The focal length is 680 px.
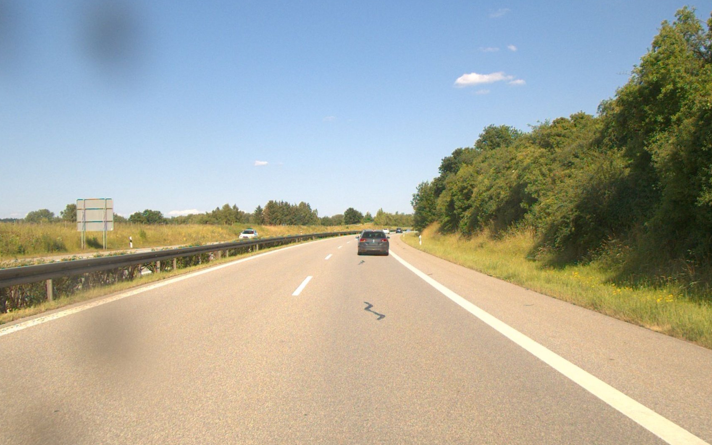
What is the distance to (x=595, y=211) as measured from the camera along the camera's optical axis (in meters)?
25.0

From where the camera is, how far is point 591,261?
24822 mm

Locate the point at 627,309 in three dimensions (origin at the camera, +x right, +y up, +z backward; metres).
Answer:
(4.90, -1.50, -12.24)

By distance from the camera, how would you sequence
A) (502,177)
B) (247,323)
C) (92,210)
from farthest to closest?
1. (92,210)
2. (502,177)
3. (247,323)

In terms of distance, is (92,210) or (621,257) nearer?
(621,257)

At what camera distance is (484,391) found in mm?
6513

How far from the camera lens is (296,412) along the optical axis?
572cm

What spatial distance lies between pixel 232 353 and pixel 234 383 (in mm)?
1691

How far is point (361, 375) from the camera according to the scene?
717cm

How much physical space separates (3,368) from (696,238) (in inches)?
666

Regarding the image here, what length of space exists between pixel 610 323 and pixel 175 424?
8.33 m

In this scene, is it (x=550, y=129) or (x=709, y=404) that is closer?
(x=709, y=404)

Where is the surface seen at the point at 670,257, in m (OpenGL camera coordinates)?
(9.09, -0.97, -19.59)

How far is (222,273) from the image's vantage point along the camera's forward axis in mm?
22446

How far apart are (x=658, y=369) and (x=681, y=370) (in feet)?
0.87

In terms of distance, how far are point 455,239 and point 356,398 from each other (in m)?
54.6

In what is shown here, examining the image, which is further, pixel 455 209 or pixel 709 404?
pixel 455 209

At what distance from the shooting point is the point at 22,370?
7133mm

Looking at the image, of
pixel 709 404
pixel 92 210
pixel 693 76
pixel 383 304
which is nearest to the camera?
pixel 709 404

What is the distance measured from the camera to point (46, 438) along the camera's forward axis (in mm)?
4882

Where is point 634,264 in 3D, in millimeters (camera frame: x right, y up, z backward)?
(8704, -1258, -21179)

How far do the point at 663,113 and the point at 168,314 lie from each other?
50.9 ft

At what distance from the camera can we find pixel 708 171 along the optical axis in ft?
50.6
